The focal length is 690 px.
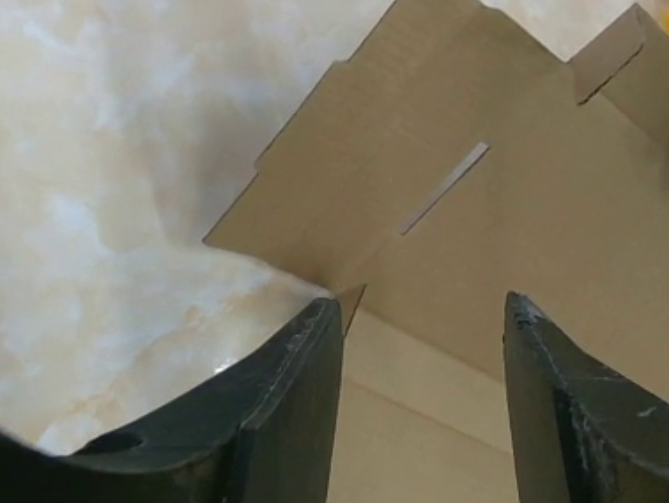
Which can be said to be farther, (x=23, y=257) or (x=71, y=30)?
(x=71, y=30)

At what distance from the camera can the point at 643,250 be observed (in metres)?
0.248

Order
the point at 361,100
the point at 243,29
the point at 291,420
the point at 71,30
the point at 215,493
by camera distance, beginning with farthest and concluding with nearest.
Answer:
the point at 243,29 → the point at 71,30 → the point at 361,100 → the point at 291,420 → the point at 215,493

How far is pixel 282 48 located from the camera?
311 millimetres

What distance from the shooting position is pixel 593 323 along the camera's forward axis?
26.9 centimetres

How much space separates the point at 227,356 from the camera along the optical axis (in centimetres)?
26.8

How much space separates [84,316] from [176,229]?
4.5 cm

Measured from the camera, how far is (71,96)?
259 mm

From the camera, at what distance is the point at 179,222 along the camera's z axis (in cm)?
26.9

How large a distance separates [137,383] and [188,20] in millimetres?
146

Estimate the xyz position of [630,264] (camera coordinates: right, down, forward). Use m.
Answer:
(0.113, 0.005, 0.253)

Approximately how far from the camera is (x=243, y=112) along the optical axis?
11.55 inches

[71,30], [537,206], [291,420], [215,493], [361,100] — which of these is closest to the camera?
[215,493]

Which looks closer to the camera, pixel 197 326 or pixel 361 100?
pixel 361 100

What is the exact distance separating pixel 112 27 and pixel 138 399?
0.458ft

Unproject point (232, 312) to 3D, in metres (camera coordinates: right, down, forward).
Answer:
(-0.038, 0.023, 0.272)

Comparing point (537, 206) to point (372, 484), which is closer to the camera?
point (537, 206)

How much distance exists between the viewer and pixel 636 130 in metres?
0.221

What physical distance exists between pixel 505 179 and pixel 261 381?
16.0cm

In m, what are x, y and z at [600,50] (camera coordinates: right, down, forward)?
(0.086, -0.065, 0.213)

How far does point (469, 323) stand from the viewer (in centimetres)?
28.4

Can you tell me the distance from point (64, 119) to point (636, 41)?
0.646 ft

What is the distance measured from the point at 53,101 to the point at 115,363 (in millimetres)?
95
